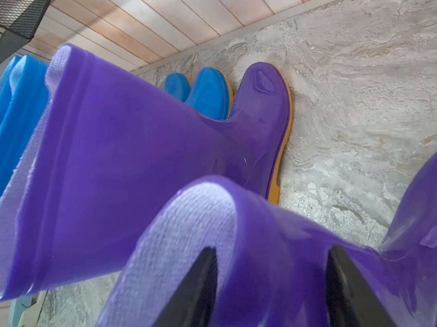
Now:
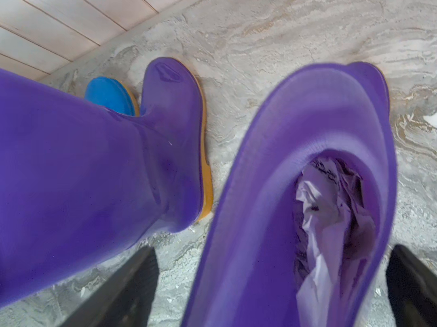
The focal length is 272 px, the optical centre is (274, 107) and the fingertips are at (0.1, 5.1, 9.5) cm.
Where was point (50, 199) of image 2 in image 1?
[112, 196]
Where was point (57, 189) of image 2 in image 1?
[121, 186]
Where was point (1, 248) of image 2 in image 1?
[56, 236]
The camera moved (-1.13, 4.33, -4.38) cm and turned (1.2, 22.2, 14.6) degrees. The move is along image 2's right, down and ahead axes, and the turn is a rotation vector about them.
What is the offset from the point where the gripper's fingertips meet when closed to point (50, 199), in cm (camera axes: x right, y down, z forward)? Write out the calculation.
Same point in image 1: (112, 196)
Lens distortion: small
With the camera's turn undone = (112, 196) rotated by (-1.2, -22.2, -14.6) degrees = (-40, 309)
Disparity in y = 309 - 199 = 110 px
Pixels from centre = 309 - 107 = 202 px
Depth = (focal length * move down - pixels from centre * move ahead) / disparity = (272 * 4.33 - 202 * (-4.38)) / 110 = (1177.76 - (-884.76)) / 110 = 2062.52 / 110 = 18.8 cm
Right of the camera: about -15.5 cm
Down from the camera: about 5.9 cm
Offset = (right, down, depth) - fingertips = (-15.5, 5.9, 18.8) - (0.1, 5.1, 9.5) = (-15.6, 0.8, 9.3) cm
If I closed now, would that point be between the fingertips? no
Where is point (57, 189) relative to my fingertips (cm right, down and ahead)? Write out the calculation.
Same point in image 1: (121, 186)
Lens distortion: small
With the camera's turn undone = (121, 186) rotated by (-1.2, -22.2, -14.6) degrees = (-28, 290)
Disparity in y = 290 - 189 = 101 px
Pixels from centre = 290 - 107 = 183 px
Depth = (focal length * move down - pixels from centre * move ahead) / disparity = (272 * 4.33 - 183 * (-4.38)) / 101 = (1177.76 - (-801.54)) / 101 = 1979.3 / 101 = 19.6 cm
Right of the camera: about -15.7 cm
Down from the camera: about 5.5 cm
Offset = (right, down, depth) - fingertips = (-15.7, 5.5, 19.6) - (0.1, 5.1, 9.5) = (-15.8, 0.4, 10.1) cm
If I closed now, would that point be between the fingertips? no
